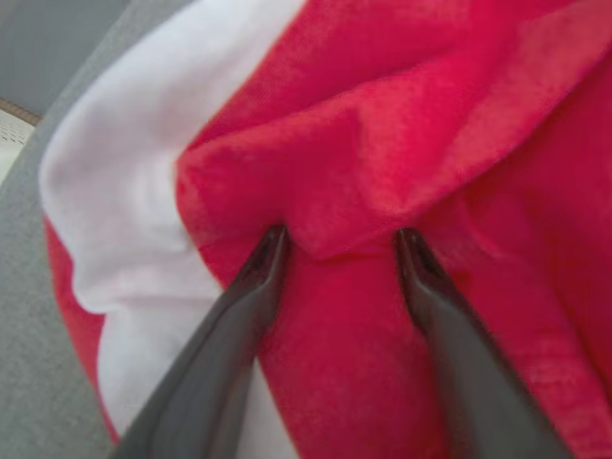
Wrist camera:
[request] Estimate depth: point (23, 286). Roughly is fine. Tell me briefly.
[reply] 4 inches.
[request] Range to point (29, 185)? Roughly is fine. Tell me briefly.
[reply] Roughly 4 inches from the viewpoint.
[request] Verify: point (17, 234) has smaller depth from the camera than point (146, 433). Answer yes or no.
[reply] No.
[request] Could you figure out which of point (479, 366) and point (0, 340) is farther away? Tell me briefly.
[reply] My answer is point (0, 340).
[request] Find the distance between point (26, 408) and the camera. Roughly is fine. Tell me briefly.
[reply] It's 4 inches away.
[request] How far apart are point (146, 433) and point (0, 340) in real space, point to point? Roughly is fine. Tell me briefly.
[reply] Close to 3 inches.
